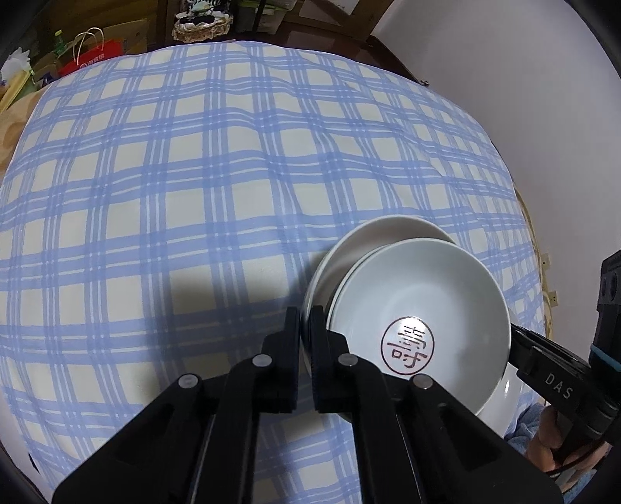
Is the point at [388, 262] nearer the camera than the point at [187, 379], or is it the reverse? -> The point at [187, 379].
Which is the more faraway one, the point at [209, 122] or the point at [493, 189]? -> The point at [493, 189].
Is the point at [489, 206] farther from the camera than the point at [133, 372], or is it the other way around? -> The point at [489, 206].
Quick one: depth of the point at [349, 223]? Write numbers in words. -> One hundred eighty-six millimetres.
